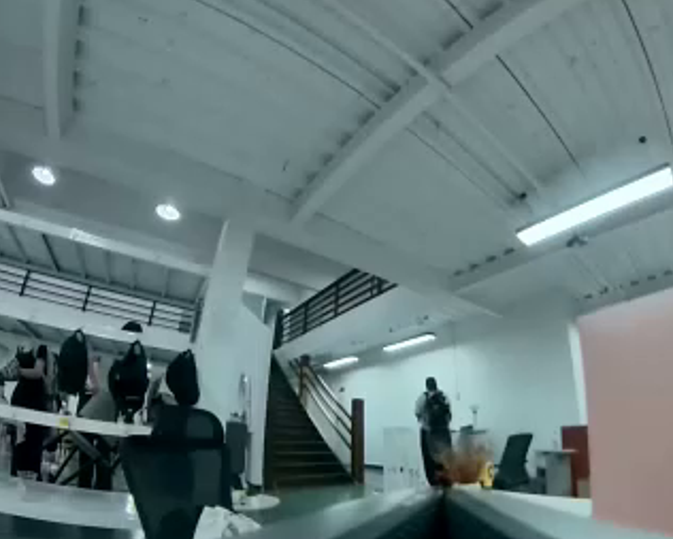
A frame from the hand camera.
> Give the depth of the spot at pixel [552, 82] relative to the camera. In feet, please.
About 4.9 ft.
> Give the depth of the spot at pixel [331, 341] relative to the camera. In feet, please.
About 18.5 ft.
> Give the depth of the spot at pixel [267, 209] relative to the camera. In feet, please.
About 8.8 ft.
> Give the depth of the spot at pixel [461, 133] relative to the camera. In feet, please.
About 6.4 ft.
> Give the depth of the spot at pixel [478, 88] relative to the camera. In feet, please.
About 5.5 ft.
> Give the depth of the spot at pixel [284, 145] relative to the camera. In feet, please.
About 7.6 ft.
